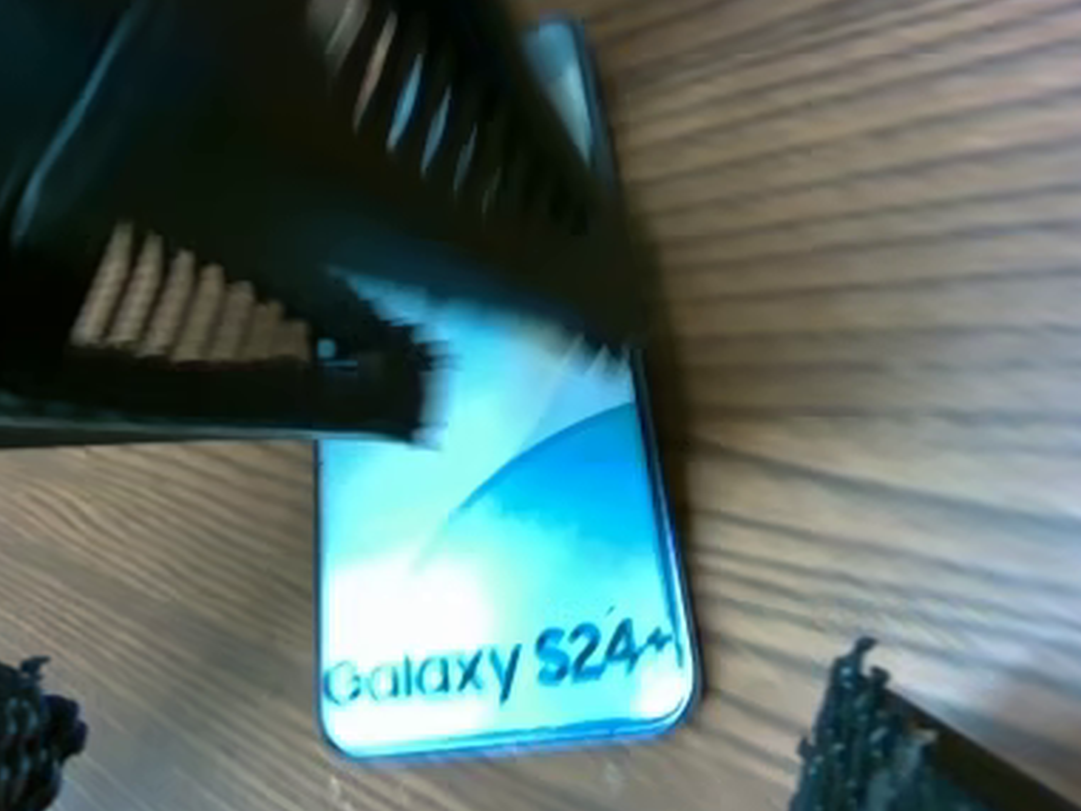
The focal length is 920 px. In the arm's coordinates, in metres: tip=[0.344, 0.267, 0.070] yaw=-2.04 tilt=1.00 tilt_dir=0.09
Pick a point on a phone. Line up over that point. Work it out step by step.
Phone: at (500, 591)
Spot straight below the gripper: (748, 723)
Gap right in the image ≈ -0.044 m
Gap up in the image ≈ 0.025 m
Image right, in the arm's axes = (cos(yaw), sin(yaw)) = (cos(-2.04), sin(-2.04)) = (-0.452, -0.892)
Image up, in the arm's axes = (-sin(yaw), cos(yaw)) = (0.892, -0.452)
Move = gap right × image right + gap up × image up = -0.044 × (-0.452, -0.892) + 0.025 × (0.892, -0.452) = (0.042, 0.028) m
Goal = tip + move = (0.344, 0.267) + (0.042, 0.028) = (0.386, 0.295) m
Length of the move = √(0.042² + 0.028²) = 0.050 m
Lined up before the move (within 0.02 m)? 0.050 ≥ 0.02, so no
